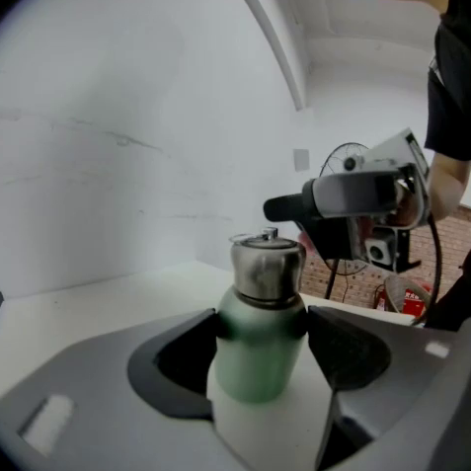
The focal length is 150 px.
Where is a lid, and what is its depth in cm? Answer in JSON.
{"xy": [268, 262], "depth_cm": 9.5}
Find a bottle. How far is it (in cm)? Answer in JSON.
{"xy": [261, 334], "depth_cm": 9.1}
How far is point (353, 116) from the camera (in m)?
1.10
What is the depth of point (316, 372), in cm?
12.7
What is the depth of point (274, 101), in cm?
73.7
